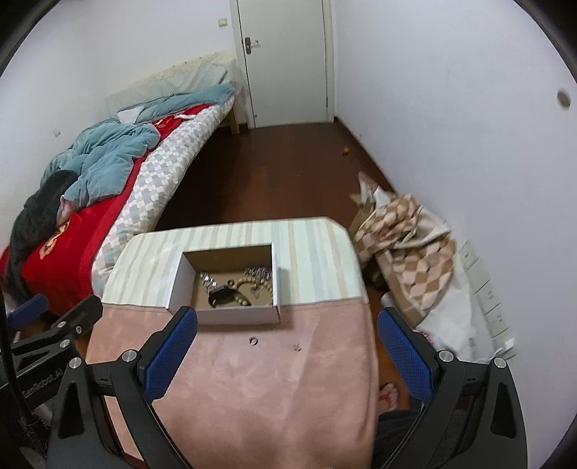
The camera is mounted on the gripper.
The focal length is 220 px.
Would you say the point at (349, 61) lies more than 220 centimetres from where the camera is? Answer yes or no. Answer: No.
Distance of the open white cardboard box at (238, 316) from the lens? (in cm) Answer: Approximately 32.8 centimetres.
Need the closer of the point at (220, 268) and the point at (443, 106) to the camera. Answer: The point at (220, 268).
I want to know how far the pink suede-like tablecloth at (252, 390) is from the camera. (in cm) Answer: Approximately 28.6 centimetres.
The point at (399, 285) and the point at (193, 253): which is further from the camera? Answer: The point at (399, 285).
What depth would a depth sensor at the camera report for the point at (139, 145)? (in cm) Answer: Approximately 74.5 centimetres.
